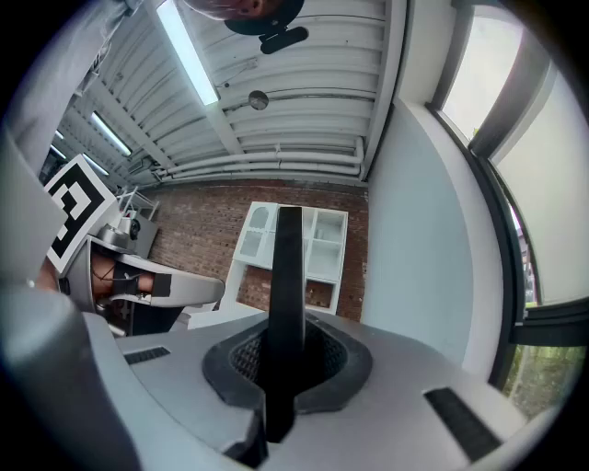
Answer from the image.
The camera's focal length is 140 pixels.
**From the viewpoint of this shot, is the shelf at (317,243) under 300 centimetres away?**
Yes

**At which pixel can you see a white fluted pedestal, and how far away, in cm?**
Not visible

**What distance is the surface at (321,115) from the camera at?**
~126 centimetres

